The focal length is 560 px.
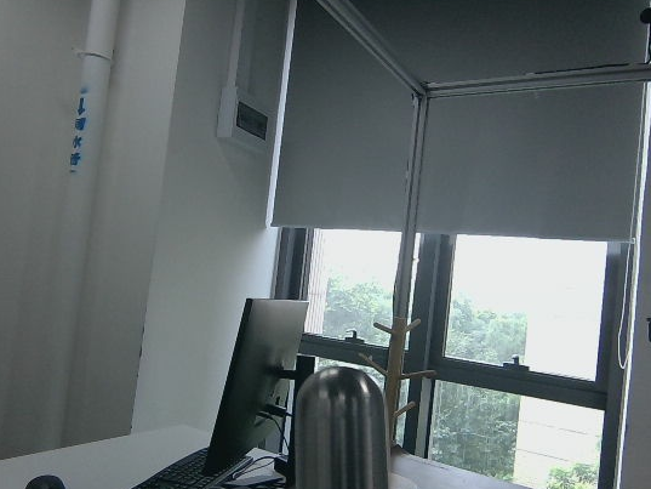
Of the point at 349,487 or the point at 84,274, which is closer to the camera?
the point at 349,487

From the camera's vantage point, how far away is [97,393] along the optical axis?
2383 millimetres

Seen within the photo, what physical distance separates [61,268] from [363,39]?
1.877 meters

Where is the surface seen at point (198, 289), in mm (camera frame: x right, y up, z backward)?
(-593, -209, -2602)

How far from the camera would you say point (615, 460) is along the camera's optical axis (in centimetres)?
224.1

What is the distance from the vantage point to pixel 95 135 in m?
2.483

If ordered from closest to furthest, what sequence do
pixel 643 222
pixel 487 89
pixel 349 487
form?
pixel 349 487, pixel 487 89, pixel 643 222

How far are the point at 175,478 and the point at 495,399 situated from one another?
182.3 centimetres

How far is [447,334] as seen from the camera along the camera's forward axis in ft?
9.152

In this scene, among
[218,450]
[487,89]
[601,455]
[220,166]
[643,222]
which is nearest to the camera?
[218,450]

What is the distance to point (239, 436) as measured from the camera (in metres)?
1.057

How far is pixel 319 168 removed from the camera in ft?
9.735

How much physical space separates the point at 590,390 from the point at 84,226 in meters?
2.325

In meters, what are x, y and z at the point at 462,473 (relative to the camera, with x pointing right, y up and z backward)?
(0.317, -0.531, -1.299)

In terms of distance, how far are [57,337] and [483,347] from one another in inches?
76.57

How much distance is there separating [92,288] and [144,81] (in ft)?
3.067

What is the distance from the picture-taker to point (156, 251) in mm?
2353

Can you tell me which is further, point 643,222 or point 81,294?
point 81,294

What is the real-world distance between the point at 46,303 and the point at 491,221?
2.013m

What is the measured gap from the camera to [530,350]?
260.2 centimetres

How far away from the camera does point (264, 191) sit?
3.033m

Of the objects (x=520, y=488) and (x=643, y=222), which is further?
(x=643, y=222)

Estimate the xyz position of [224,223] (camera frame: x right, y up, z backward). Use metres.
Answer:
(-0.492, 0.101, -2.748)
